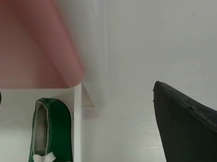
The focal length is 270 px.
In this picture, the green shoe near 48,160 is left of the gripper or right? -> Left.
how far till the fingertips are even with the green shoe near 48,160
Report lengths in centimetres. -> 4.2cm.
